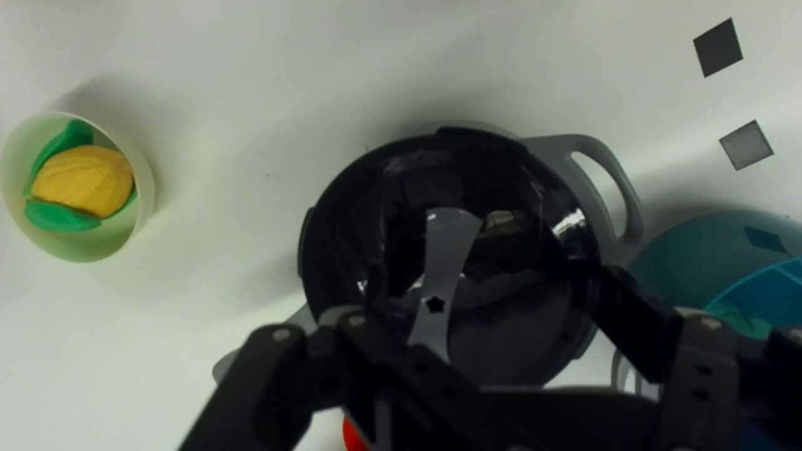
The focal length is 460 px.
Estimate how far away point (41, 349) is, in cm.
30.9
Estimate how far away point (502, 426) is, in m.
0.076
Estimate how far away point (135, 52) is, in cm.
24.7
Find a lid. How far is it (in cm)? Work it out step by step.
Location: (447, 227)
Edges: (324, 192), (576, 294)
Span in the image = √((576 - 324)² + (294 - 192)²) = 272 px
Real span ≈ 9.3 cm
Depth = focal length × real span / span in the image = 460 × 9.3 / 272 = 15.7 cm
